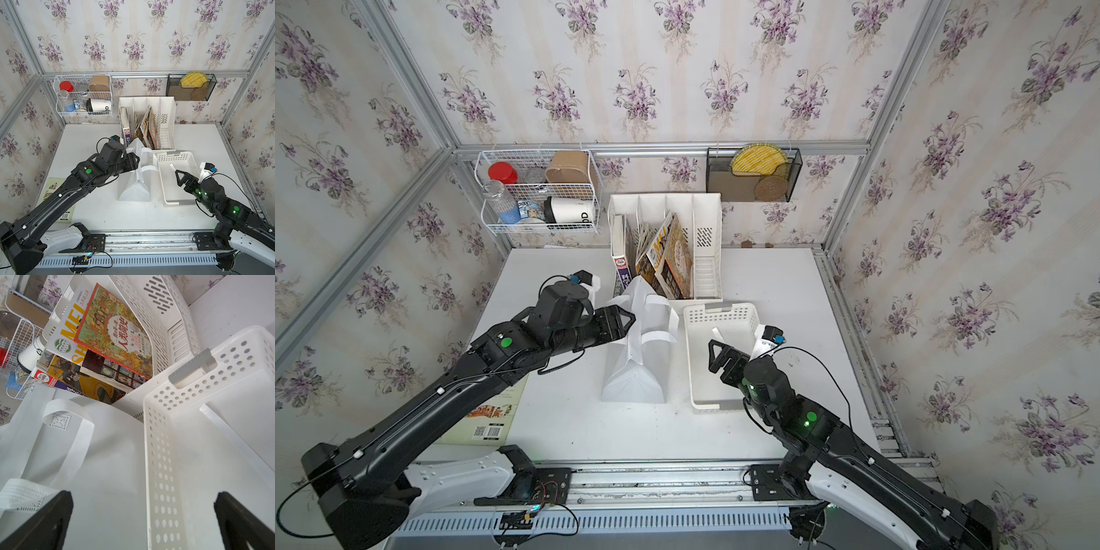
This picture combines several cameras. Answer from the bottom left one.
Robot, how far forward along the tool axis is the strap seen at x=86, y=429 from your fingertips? 158 mm.
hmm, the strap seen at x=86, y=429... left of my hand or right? Left.
